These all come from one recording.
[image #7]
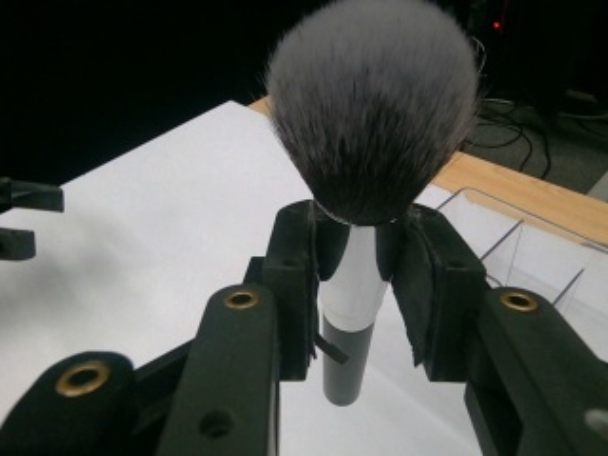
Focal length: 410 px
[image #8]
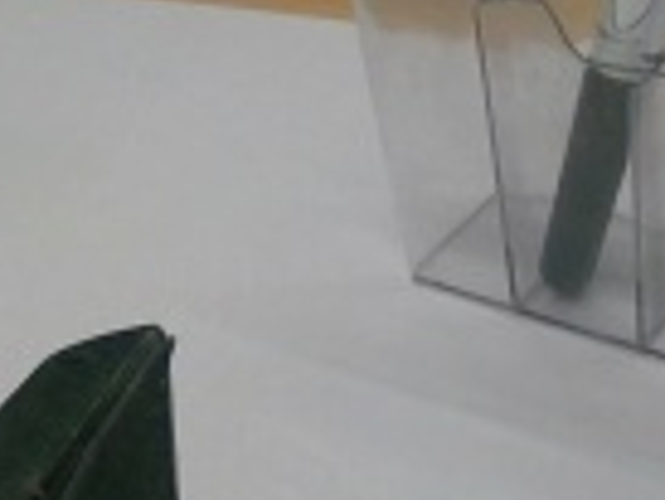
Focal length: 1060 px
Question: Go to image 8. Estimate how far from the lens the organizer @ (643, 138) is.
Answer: 24.6 cm

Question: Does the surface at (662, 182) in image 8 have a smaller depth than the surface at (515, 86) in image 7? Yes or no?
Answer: yes

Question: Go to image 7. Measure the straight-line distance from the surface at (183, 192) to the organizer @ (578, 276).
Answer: 41.2 cm

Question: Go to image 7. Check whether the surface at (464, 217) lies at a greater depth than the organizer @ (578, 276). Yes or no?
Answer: yes

